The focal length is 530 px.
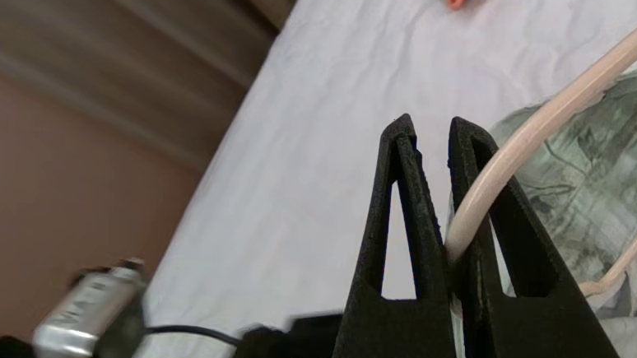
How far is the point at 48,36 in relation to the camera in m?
1.426

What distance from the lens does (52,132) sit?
1484mm

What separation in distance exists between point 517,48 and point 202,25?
1181 millimetres

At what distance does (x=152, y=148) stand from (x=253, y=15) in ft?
1.721

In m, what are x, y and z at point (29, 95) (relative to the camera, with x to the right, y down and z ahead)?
(-0.717, -0.213, 1.432)

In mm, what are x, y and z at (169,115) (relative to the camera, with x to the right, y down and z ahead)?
(-437, -192, 1656)

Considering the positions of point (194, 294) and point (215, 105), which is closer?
point (194, 294)

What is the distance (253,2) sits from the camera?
1629 mm

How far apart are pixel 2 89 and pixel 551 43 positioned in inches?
51.35

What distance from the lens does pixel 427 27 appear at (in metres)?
0.799

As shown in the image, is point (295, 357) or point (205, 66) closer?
point (295, 357)

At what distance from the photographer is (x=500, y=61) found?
69.0 centimetres

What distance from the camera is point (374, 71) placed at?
0.846m

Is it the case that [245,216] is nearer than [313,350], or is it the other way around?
[313,350]

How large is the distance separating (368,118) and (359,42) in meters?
0.159

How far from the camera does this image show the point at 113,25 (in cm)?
150.6

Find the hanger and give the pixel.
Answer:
[567, 95]

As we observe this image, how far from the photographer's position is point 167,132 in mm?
1665
